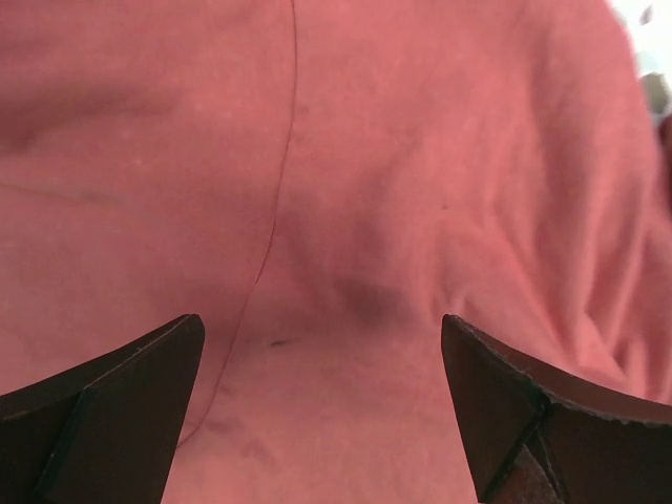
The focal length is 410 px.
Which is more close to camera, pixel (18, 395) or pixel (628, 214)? Pixel (18, 395)
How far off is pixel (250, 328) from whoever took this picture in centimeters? Approximately 17.3 centimeters
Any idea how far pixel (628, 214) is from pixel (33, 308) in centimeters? Approximately 26.9 centimeters
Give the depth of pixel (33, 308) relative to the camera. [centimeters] Approximately 15.3 centimeters
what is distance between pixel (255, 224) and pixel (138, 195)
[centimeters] Approximately 4.5 centimeters
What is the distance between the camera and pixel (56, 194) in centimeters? Approximately 14.8 centimeters
